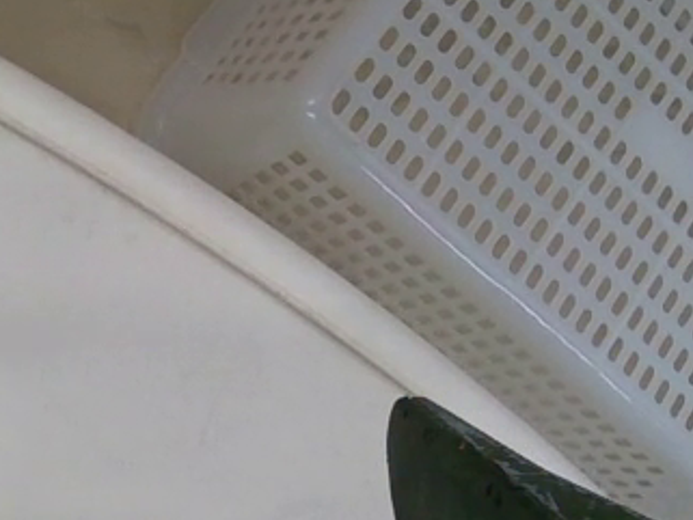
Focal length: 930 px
camera depth of the spot at pixel (x=232, y=214) = 24 cm
distance the spot at pixel (x=683, y=484) to the spot at pixel (x=538, y=372) = 8 cm
closer one (the spot at pixel (x=273, y=147), the spot at pixel (x=456, y=452)) = the spot at pixel (x=456, y=452)
foreground pick, the spot at pixel (x=683, y=484) vs the spot at pixel (x=214, y=311) = the spot at pixel (x=214, y=311)
spatial distance the spot at pixel (x=232, y=214) to the spot at pixel (x=273, y=147) = 13 cm
